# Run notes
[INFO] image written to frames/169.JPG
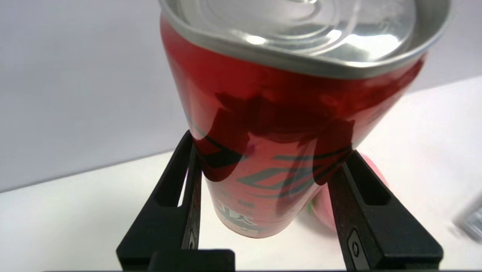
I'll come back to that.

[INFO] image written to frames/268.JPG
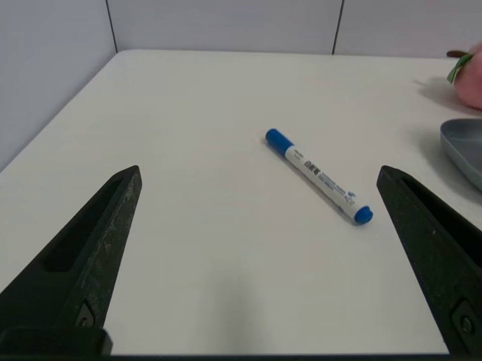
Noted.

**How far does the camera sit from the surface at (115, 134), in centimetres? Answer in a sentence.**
The z-distance from the camera to the surface at (115, 134) is 37.1 cm.

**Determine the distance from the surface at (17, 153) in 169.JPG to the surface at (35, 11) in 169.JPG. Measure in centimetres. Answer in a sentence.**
A string stretched from the surface at (17, 153) in 169.JPG to the surface at (35, 11) in 169.JPG would measure 21.7 cm.

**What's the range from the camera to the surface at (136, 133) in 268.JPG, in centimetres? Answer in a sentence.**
The surface at (136, 133) in 268.JPG appears at a camera distance of 37.2 cm.

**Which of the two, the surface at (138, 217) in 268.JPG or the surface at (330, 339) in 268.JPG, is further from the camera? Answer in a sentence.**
In terms of distance to the camera, between the surface at (138, 217) in 268.JPG and the surface at (330, 339) in 268.JPG the larger belongs to the surface at (138, 217) in 268.JPG.

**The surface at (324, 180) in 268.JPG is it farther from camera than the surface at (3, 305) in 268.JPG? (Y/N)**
Y

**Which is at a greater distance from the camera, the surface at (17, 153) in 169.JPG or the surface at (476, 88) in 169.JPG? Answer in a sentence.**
Of the surface at (17, 153) in 169.JPG and the surface at (476, 88) in 169.JPG, the more distant from the viewpoint is the surface at (476, 88) in 169.JPG.

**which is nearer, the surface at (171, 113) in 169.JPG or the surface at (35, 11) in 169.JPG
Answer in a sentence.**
When the surface at (171, 113) in 169.JPG and the surface at (35, 11) in 169.JPG are compared by distance to the camera, the closer is the surface at (35, 11) in 169.JPG.

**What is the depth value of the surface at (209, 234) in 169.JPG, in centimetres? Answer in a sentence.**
The distance from the camera to the surface at (209, 234) in 169.JPG comes out to 36.0 cm.

